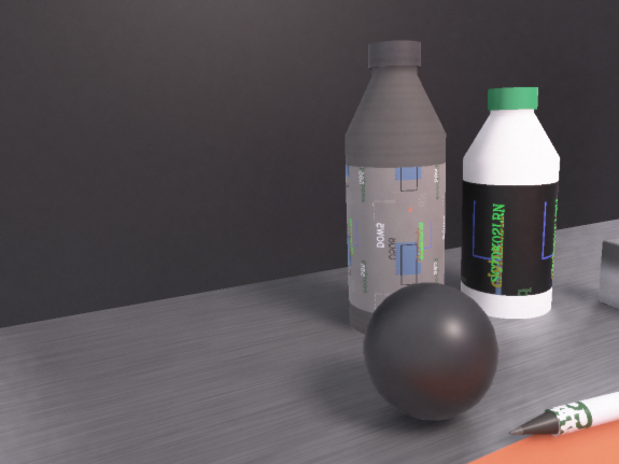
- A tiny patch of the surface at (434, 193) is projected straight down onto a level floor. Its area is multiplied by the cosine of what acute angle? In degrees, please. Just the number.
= 90
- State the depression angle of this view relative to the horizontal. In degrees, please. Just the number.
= 13
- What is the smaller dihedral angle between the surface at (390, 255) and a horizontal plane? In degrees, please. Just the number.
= 90
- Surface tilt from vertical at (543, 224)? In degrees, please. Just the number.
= 0
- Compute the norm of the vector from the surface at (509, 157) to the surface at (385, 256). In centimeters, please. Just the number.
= 10
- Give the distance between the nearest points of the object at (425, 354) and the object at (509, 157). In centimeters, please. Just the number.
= 9
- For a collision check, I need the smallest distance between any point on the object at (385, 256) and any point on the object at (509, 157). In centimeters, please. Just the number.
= 2
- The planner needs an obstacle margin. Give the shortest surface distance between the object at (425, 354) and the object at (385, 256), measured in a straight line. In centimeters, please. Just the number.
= 4
